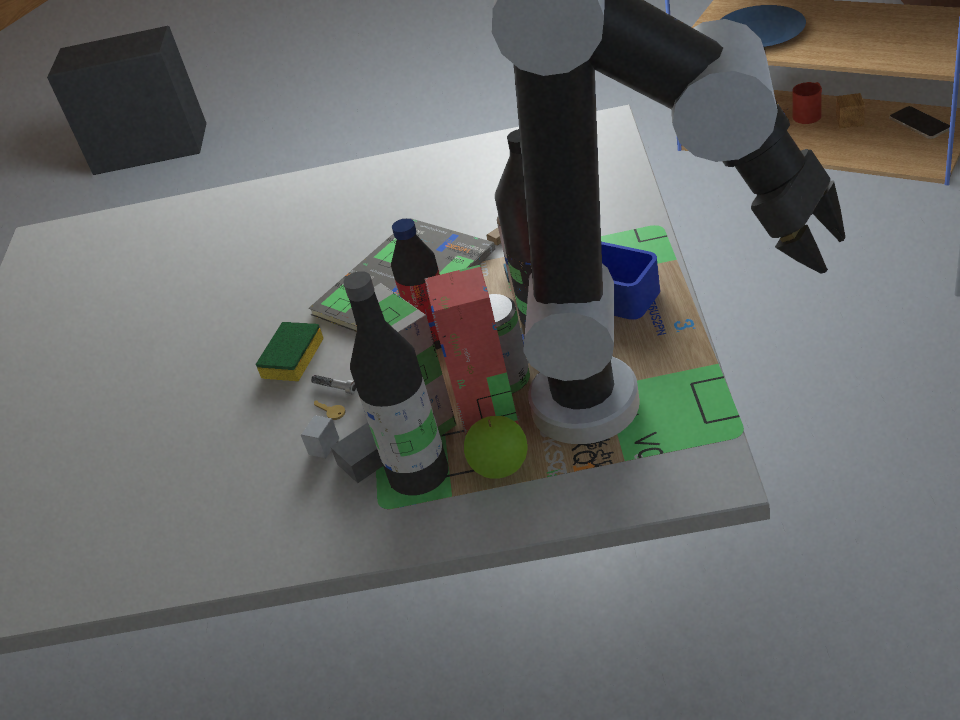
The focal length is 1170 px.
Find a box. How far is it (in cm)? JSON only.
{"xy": [470, 345], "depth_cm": 134.1}
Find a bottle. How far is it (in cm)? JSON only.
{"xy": [393, 396], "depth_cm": 129.8}
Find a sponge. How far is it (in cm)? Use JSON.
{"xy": [289, 351], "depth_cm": 161.3}
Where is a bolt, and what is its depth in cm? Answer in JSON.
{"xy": [335, 383], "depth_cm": 156.6}
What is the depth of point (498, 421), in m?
1.37
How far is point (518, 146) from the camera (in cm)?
137.1
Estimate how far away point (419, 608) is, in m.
2.08
